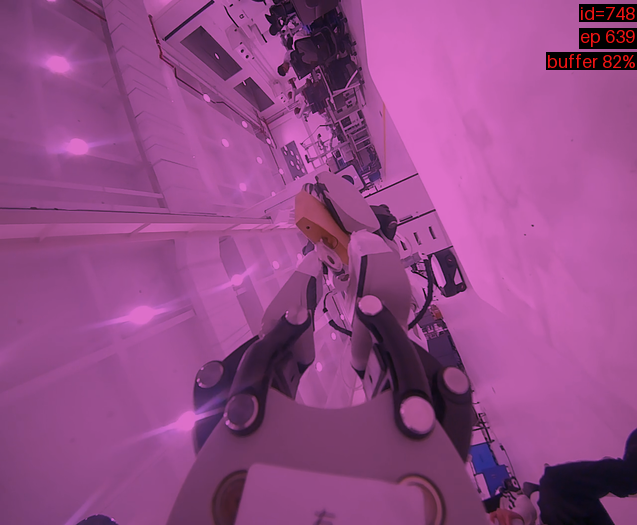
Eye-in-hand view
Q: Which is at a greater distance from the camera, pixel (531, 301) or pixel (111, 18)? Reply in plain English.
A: It's pixel (111, 18).
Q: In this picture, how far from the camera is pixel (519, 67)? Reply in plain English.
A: That's 14.9 cm.
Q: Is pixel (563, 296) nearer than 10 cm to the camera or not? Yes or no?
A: No
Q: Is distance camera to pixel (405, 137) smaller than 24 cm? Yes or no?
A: No
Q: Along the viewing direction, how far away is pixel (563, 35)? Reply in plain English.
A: It's roughly 10.7 cm from the lens.
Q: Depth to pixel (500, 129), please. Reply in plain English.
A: The depth is 20.2 cm.
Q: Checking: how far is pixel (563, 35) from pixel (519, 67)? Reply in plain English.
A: Straight line: 4.5 cm.
